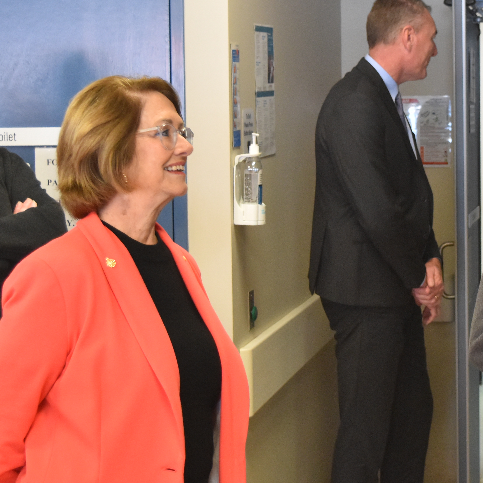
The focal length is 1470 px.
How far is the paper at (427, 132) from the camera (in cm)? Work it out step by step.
Edge pixels: (427, 95), (427, 166)
Actual size ≈ 29.7 cm
Size in the image = 166 - 95 = 71 px
Distance from the camera = focal length * actual size / size in the image = 1470 * 29.7 / 71 = 614.9 cm
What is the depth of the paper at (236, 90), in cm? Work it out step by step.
Edge pixels: (235, 43), (236, 149)
Actual size ≈ 30.4 cm
Size in the image = sqrt((236 - 235)^2 + (149 - 43)^2) = 106 px
Distance from the camera = focal length * actual size / size in the image = 1470 * 30.4 / 106 = 421.6 cm
